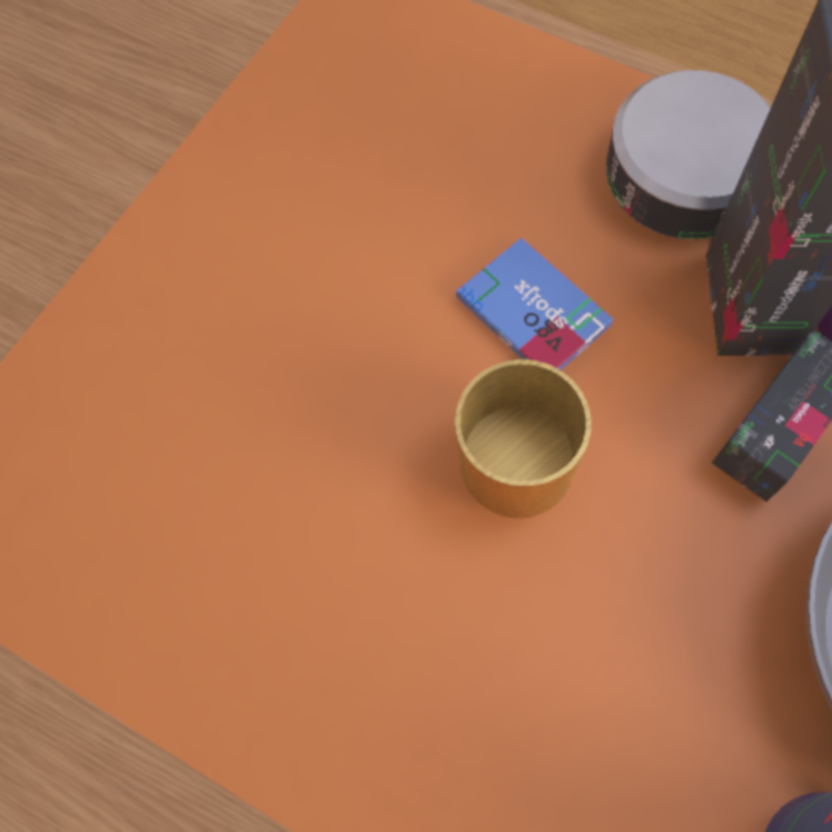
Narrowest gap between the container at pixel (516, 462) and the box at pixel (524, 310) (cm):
1.6 cm
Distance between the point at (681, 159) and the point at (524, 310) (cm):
10.6 cm
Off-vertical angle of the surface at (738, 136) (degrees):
90°
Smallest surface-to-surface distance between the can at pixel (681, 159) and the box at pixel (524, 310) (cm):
5.1 cm
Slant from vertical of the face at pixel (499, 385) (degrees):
1°
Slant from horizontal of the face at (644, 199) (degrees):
89°
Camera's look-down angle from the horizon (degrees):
68°
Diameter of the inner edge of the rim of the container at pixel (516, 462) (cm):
5.1 cm
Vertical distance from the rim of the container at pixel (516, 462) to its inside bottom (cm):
4.5 cm
